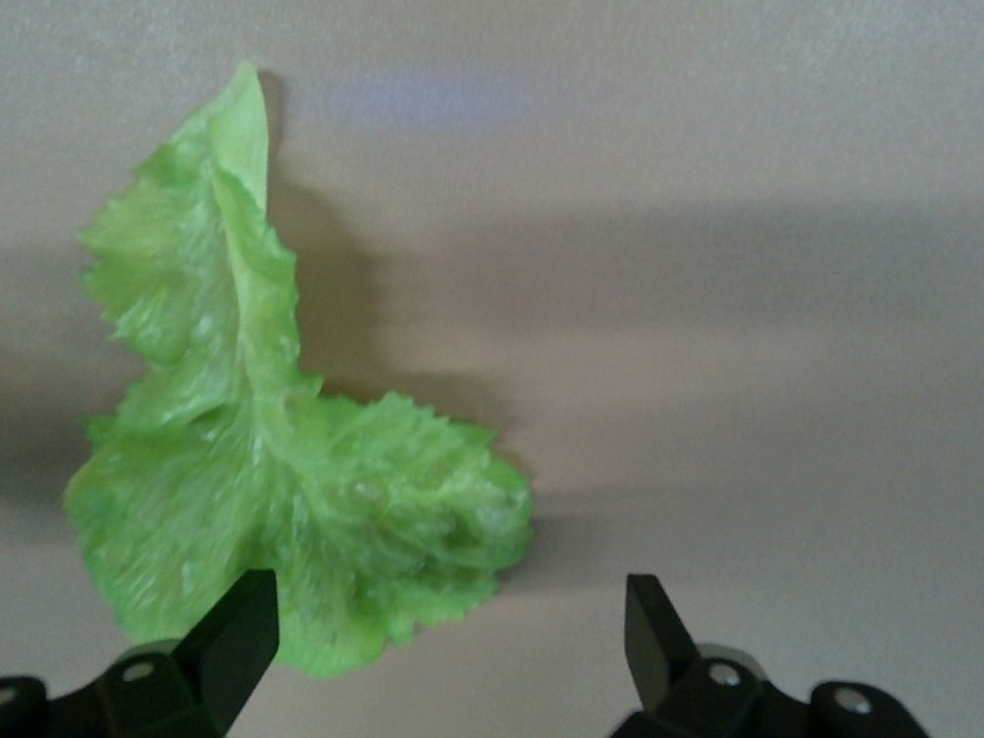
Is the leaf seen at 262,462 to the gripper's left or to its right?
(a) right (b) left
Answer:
b
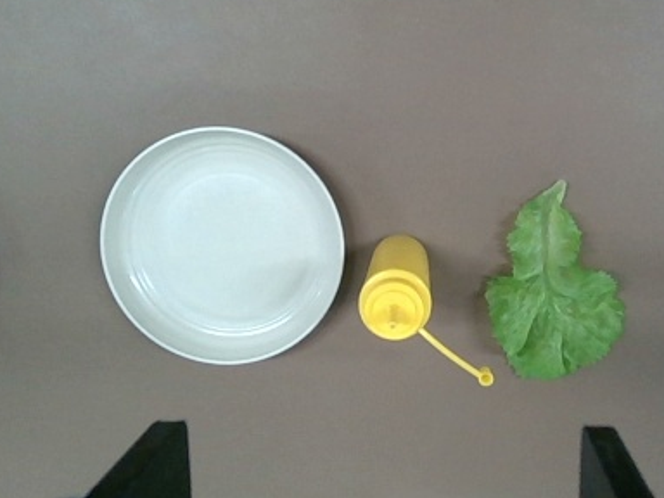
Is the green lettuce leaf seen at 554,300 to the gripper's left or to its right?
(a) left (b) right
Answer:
b
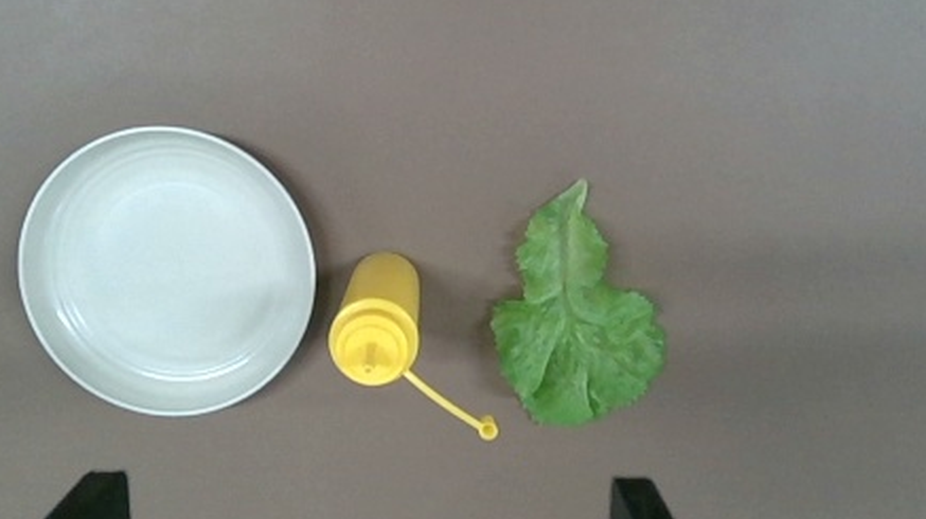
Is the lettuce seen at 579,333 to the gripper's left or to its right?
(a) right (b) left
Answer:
a
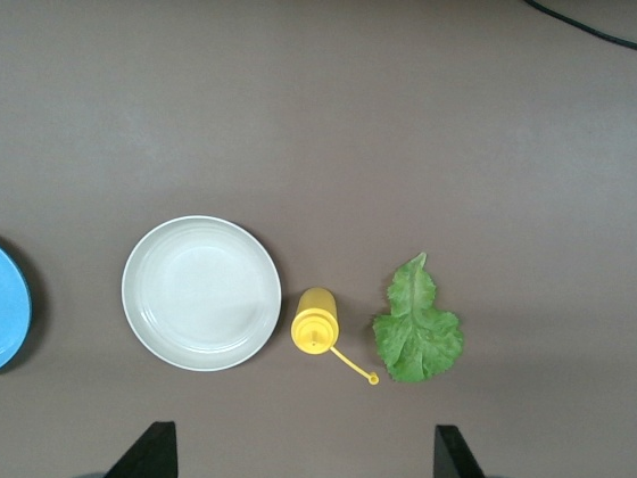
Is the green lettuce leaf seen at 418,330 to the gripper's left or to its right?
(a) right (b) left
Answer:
a
